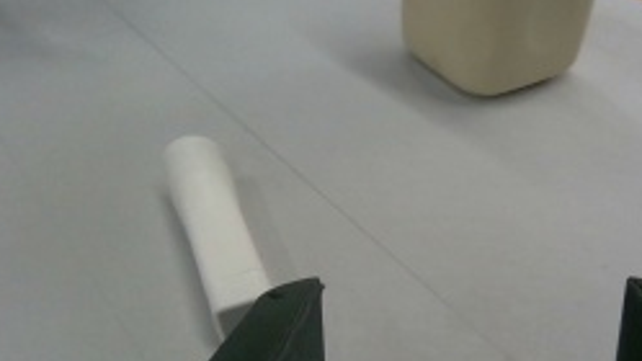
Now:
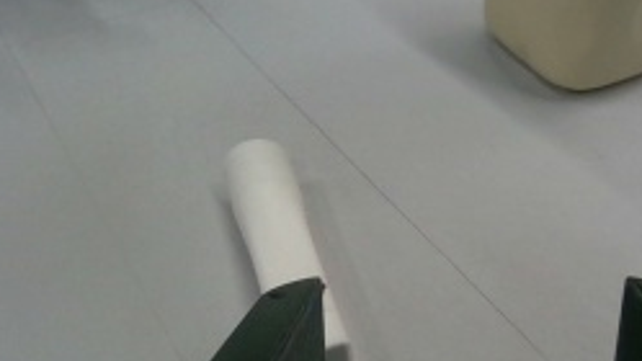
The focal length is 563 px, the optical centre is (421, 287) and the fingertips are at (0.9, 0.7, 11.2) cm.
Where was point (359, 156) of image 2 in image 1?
[290, 155]
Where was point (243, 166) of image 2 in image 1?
[180, 159]
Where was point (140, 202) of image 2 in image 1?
[86, 201]
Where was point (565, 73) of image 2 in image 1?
[474, 80]
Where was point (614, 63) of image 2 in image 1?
[516, 69]
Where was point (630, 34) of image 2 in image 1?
[526, 43]
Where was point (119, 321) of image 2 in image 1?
[74, 313]
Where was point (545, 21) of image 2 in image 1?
[451, 35]
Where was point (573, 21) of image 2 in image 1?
[475, 33]
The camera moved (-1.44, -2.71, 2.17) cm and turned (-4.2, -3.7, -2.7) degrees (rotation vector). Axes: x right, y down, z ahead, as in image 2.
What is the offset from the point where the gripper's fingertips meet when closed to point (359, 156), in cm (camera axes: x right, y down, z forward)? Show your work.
Match in image 1: (290, 155)
Lens distortion: small
With the camera's turn undone = (290, 155) rotated by (4.2, 3.7, 2.7) degrees = (333, 107)
Shift in y = 107 - 156 = -49 px
Pixels from centre = 107 - 287 = -180 px
Depth = (focal length * move down - pixels from centre * move ahead) / shift = (563 * (-2.71) - (-180) * 2.17) / (-49) = (-1525.73 - (-390.6)) / (-49) = -1135.13 / (-49) = 23.2 cm
Right of the camera = (x - centre x) * depth / focal length = (359 - 421) * 23.2 / 563 = -2.6 cm
Down from the camera = (y - centre y) * depth / focal length = (156 - 287) * 23.2 / 563 = -5.4 cm
Offset = (right, down, depth) - fingertips = (-2.6, -5.4, 23.2) - (0.9, 0.7, 11.2) = (-3.5, -6.1, 12.0) cm
Is that point where the fingertips would close? no
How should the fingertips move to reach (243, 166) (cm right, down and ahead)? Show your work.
Match in image 1: (180, 159)
Lens distortion: small
With the camera's turn undone = (180, 159) rotated by (4.2, 3.7, 2.7) degrees = (225, 108)
Shift in y = 108 - 166 = -58 px
Pixels from centre = 108 - 287 = -179 px
Depth = (focal length * move down - pixels from centre * move ahead) / shift = (563 * (-2.71) - (-179) * 2.17) / (-58) = (-1525.73 - (-388.43)) / (-58) = -1137.3 / (-58) = 19.6 cm
Right of the camera = (x - centre x) * depth / focal length = (243 - 421) * 19.6 / 563 = -6.2 cm
Down from the camera = (y - centre y) * depth / focal length = (166 - 287) * 19.6 / 563 = -4.2 cm
Offset = (right, down, depth) - fingertips = (-6.2, -4.2, 19.6) - (0.9, 0.7, 11.2) = (-7.1, -4.9, 8.4) cm
Is that point where the fingertips would close? no
